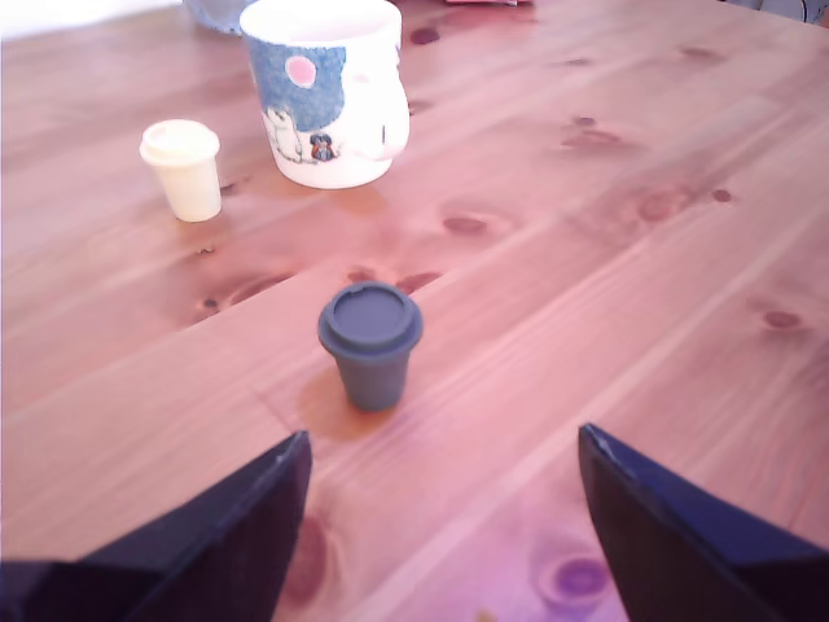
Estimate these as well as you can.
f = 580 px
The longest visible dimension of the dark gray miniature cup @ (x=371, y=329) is 4.5 cm.
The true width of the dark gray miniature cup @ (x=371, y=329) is 3.2 cm.
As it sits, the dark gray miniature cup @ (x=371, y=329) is 4.4 cm tall.
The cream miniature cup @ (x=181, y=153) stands 4.2 cm high.
